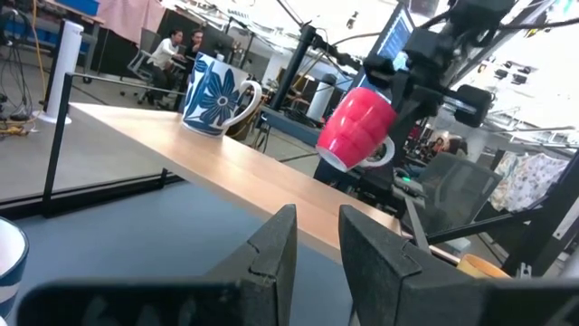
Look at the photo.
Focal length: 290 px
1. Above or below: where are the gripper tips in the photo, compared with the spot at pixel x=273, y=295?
above
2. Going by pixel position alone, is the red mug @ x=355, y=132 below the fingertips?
nope
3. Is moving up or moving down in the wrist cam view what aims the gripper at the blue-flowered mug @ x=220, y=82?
up
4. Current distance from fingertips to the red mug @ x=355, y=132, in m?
0.316 m
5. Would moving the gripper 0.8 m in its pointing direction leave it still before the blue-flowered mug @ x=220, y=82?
nope
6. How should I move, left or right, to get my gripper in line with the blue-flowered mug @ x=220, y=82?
left
